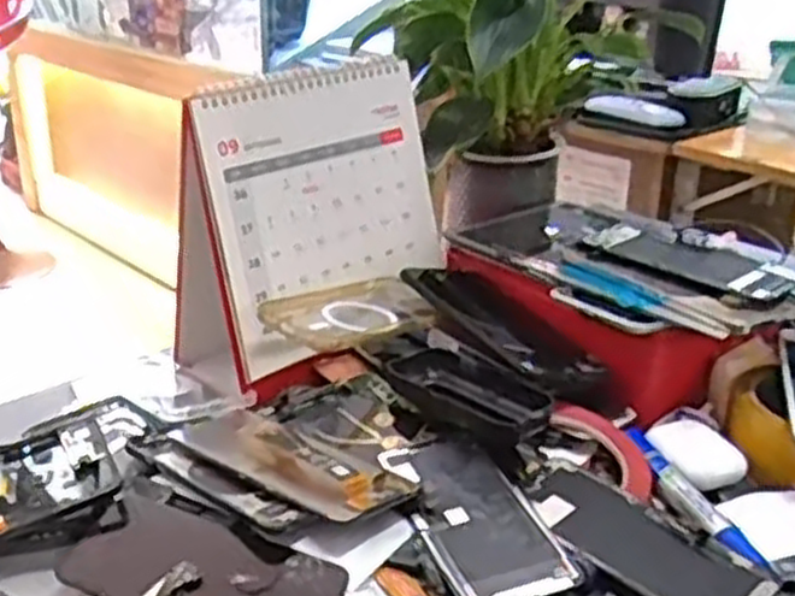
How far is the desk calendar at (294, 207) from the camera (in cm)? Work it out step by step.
Edges: (309, 69), (309, 382)
Physical span ~ 24.1 cm
Span in pixels = 382 - 69 = 313 px
Focal length ~ 950 px
Distance from the camera = focal length * physical span / span in pixels = 950 * 24.1 / 313 = 73.1 cm
